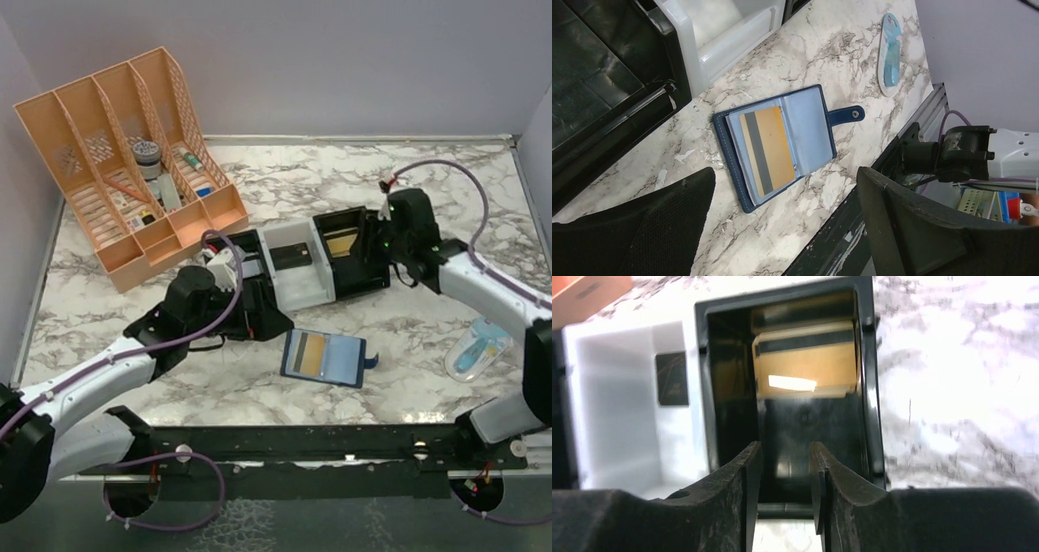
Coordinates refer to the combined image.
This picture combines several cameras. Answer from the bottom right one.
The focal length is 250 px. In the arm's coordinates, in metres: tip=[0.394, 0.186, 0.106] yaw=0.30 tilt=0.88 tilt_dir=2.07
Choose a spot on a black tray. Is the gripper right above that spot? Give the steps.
Black tray: at (870, 391)
Where the gripper would land: (811, 432)
Gap right in the picture ≈ 0.049 m
Gap up in the picture ≈ 0.033 m
Picture right, in the arm's axes = (cos(yaw), sin(yaw)) = (cos(0.30), sin(0.30)) = (0.955, 0.296)
Picture up, in the arm's axes = (-sin(yaw), cos(yaw)) = (-0.296, 0.955)
Move = gap right × picture right + gap up × picture up = 0.049 × (0.955, 0.296) + 0.033 × (-0.296, 0.955) = (0.037, 0.046) m
Goal = tip + move = (0.394, 0.186) + (0.037, 0.046) = (0.431, 0.232) m
Distance to move = √(0.037² + 0.046²) = 0.059 m
Lined up (within 0.02 m)? 0.059 ≥ 0.02, so no
